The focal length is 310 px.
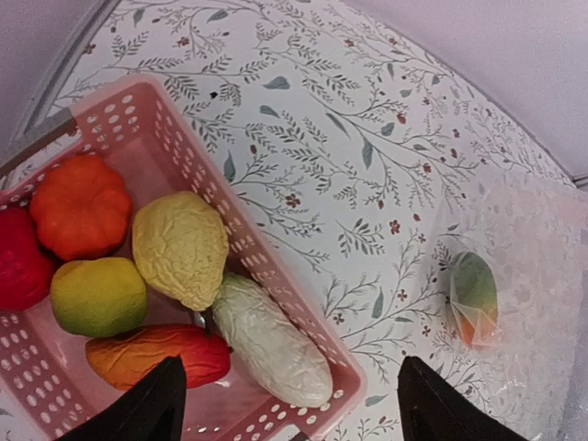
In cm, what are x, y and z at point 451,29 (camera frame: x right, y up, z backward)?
(26.9, 31.3, -41.4)

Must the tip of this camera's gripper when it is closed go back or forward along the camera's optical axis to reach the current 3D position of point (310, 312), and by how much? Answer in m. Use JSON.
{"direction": "forward", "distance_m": 0.116}

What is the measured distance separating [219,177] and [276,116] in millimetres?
149

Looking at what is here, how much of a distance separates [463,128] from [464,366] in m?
0.364

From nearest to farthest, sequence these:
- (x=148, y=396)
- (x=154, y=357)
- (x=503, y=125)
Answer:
1. (x=148, y=396)
2. (x=154, y=357)
3. (x=503, y=125)

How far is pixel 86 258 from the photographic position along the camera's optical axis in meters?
0.190

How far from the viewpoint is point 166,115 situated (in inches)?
7.99

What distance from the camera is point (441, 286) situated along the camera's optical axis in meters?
0.363

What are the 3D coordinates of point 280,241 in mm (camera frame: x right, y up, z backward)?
(-10, -23, -297)

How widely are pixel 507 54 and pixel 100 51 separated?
24.46 inches

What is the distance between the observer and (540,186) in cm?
52.9

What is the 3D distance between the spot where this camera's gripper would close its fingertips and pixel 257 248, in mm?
126

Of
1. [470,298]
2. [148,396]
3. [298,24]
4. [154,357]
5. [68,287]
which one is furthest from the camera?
[298,24]

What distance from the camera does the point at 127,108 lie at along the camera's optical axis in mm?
209

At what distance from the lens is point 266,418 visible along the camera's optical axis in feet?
0.764

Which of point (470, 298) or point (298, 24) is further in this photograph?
point (298, 24)

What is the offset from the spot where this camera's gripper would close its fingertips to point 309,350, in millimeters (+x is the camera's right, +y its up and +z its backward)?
(13, -49, -127)

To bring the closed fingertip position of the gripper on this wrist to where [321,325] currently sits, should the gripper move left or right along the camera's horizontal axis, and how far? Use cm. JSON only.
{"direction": "right", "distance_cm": 2.1}

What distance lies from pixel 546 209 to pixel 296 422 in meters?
0.656

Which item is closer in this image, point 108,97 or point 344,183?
point 108,97

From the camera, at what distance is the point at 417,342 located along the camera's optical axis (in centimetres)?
33.5

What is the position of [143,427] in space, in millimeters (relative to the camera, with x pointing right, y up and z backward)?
(-38, -55, -62)

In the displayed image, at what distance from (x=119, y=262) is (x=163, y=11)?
0.293m

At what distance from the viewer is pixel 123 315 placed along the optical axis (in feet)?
0.589

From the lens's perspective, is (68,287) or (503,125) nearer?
(68,287)

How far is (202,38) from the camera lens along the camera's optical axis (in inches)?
12.03

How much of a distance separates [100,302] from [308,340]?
15.3 centimetres
